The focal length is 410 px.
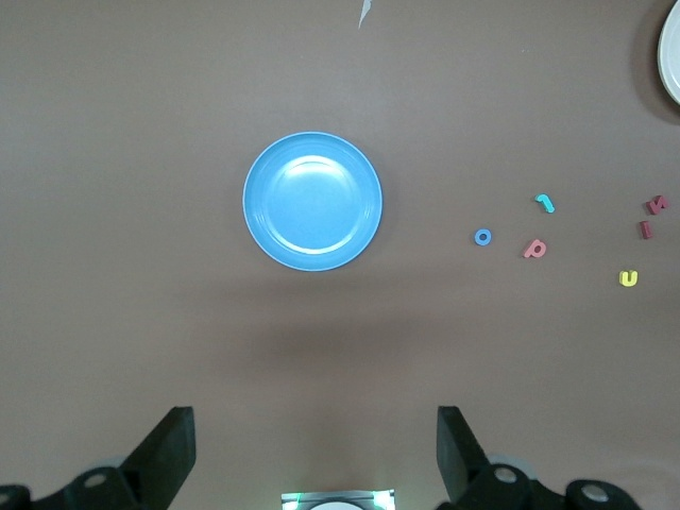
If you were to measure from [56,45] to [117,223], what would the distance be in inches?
9.97

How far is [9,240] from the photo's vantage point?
24.11 inches

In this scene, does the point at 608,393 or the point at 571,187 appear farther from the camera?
the point at 608,393

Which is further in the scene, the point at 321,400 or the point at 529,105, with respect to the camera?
the point at 321,400

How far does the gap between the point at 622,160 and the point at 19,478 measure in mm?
1088

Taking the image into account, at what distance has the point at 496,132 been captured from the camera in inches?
23.40

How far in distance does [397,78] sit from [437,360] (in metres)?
0.432

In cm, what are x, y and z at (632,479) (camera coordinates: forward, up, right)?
(70.6, -38.0, 50.0)

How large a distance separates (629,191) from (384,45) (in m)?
0.425

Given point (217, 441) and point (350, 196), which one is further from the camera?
point (217, 441)

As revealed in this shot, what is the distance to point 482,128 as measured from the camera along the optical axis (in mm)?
593

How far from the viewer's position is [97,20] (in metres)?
0.558

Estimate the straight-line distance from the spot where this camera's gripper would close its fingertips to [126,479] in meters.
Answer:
0.073

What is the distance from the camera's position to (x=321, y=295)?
63.6 cm

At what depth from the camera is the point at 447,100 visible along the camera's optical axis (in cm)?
58.5

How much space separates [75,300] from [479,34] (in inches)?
28.10

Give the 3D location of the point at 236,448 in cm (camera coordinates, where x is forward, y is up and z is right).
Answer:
(68.3, -31.6, -17.8)

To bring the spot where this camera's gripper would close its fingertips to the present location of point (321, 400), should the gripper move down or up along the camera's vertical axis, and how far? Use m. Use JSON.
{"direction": "down", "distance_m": 0.166}

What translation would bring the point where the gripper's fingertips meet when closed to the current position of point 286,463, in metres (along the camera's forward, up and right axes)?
(0.525, -0.282, -0.086)

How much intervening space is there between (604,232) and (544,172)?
0.134 m

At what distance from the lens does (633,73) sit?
581 millimetres

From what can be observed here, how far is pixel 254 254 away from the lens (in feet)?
2.042

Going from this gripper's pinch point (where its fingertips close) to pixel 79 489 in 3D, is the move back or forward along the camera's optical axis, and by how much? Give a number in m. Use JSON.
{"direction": "back", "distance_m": 0.064}

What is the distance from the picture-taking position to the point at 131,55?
56.7cm

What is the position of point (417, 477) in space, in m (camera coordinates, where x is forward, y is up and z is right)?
(0.699, -0.373, 0.126)
